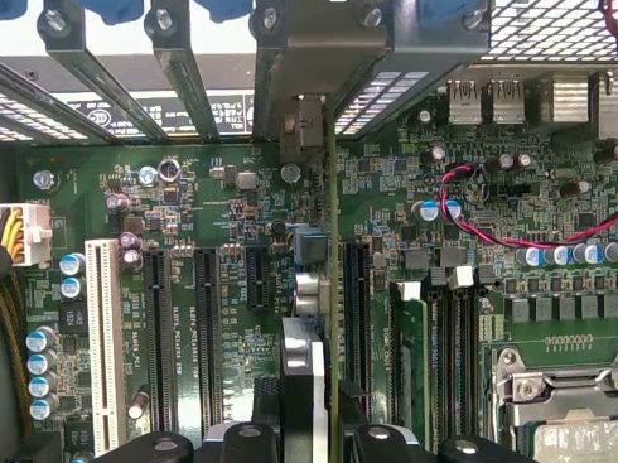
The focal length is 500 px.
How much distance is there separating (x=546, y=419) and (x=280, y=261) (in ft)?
0.44

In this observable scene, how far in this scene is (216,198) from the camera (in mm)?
204

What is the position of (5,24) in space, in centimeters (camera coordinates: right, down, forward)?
(-5.8, -3.9, 9.1)

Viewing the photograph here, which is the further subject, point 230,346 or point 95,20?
point 230,346

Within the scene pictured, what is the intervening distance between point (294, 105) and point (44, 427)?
6.37 inches

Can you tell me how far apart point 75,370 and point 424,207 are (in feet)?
0.52

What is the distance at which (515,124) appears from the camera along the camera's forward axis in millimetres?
204

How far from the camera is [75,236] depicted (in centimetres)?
19.6

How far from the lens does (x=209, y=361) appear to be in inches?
8.01

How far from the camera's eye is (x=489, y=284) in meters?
0.21

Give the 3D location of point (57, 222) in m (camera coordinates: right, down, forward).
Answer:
(-0.102, -0.004, 0.195)

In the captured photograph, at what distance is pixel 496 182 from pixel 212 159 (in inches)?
4.73

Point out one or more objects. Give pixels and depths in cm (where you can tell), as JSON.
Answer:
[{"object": "motherboard", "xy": [196, 196], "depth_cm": 20.3}, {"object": "gpu", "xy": [304, 309]}]

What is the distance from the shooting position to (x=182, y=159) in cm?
20.2

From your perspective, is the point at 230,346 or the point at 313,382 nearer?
the point at 313,382

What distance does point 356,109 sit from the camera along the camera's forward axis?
0.15m

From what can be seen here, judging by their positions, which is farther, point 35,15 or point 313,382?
point 313,382

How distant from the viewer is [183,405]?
7.95 inches
